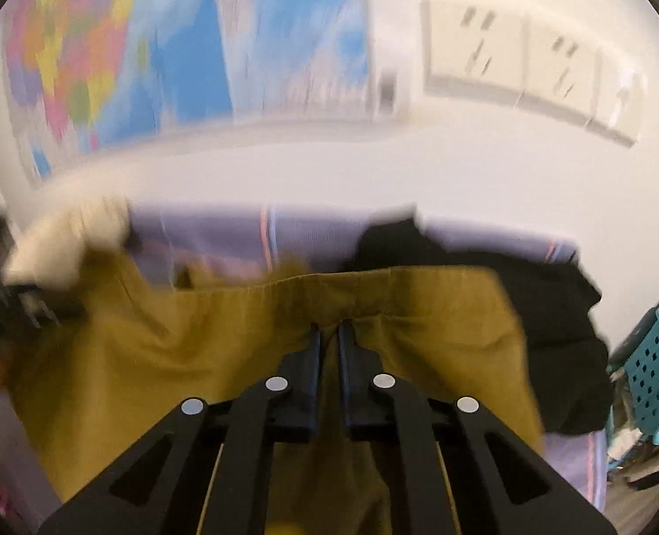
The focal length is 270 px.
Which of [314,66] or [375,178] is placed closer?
[314,66]

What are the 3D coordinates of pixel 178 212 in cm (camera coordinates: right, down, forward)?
(-20.4, -7.3, 32.0)

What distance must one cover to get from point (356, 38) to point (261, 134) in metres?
0.131

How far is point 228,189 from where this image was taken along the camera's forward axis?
292mm

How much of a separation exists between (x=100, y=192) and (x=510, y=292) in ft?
1.911

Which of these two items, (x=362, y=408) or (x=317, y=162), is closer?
(x=362, y=408)

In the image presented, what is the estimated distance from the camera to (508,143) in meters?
0.185

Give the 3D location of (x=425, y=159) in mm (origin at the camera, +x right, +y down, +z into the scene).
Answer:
(89, -100, 225)

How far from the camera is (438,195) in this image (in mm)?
249

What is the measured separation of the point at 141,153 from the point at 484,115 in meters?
0.395

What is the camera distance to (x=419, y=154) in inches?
8.78

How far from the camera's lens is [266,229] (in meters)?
0.310

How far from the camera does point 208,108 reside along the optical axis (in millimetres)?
224

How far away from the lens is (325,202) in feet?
0.929

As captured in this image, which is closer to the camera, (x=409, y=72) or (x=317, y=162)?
(x=409, y=72)

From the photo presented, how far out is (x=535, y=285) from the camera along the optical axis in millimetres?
200

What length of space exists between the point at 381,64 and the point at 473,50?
0.080 m

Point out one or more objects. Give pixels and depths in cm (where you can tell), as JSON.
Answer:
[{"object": "turquoise basket", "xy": [649, 373]}, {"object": "black garment", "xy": [547, 329], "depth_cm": 16.6}, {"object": "mustard garment", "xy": [191, 351]}]
